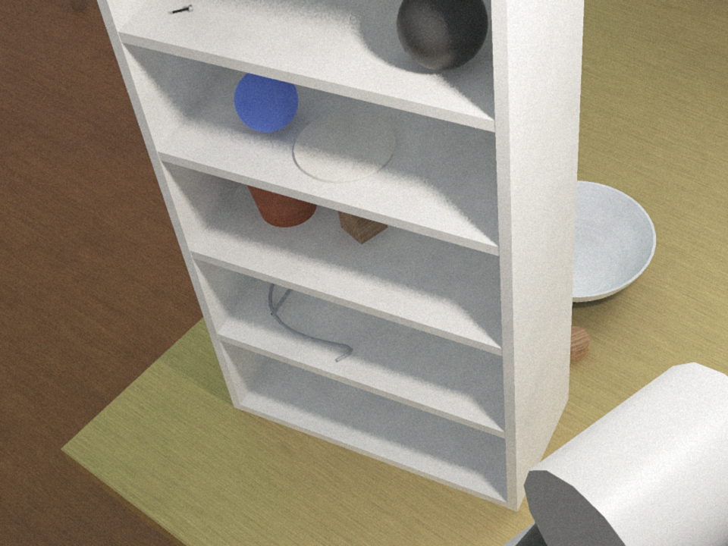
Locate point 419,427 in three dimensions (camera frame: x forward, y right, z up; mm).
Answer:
(1278, 62, -171)

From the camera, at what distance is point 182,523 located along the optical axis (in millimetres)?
1242

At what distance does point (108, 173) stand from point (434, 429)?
6.405ft

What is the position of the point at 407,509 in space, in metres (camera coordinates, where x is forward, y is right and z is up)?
(1.223, 0.046, -0.252)

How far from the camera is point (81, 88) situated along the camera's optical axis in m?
3.28

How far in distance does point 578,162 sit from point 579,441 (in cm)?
95.2

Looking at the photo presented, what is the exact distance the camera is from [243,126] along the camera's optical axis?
1.04m

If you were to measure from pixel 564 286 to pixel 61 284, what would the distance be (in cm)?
189.9

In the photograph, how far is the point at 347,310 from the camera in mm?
1229

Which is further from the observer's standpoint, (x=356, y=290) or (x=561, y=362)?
(x=561, y=362)

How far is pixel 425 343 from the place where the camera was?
1188 millimetres

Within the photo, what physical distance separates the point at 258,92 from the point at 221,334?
32.9 centimetres

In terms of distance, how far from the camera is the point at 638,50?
5.521 ft

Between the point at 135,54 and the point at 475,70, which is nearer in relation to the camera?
the point at 475,70

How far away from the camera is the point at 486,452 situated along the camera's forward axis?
1247 millimetres

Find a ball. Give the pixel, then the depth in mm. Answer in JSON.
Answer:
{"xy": [265, 102], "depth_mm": 990}

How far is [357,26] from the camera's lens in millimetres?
902
